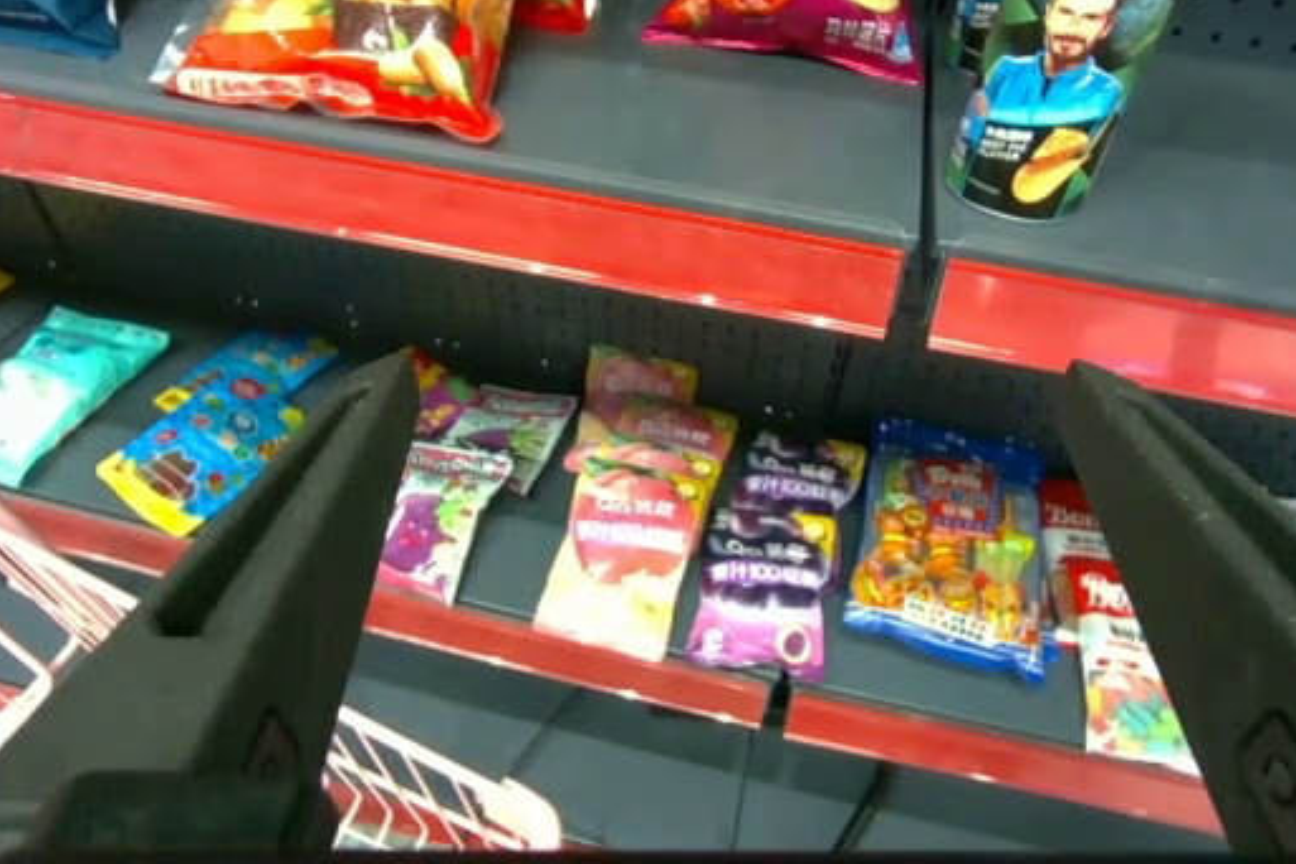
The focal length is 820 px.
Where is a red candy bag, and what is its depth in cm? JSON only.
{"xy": [360, 34], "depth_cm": 39.6}
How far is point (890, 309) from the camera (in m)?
0.367
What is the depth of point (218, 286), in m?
0.874
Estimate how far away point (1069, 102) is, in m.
0.343
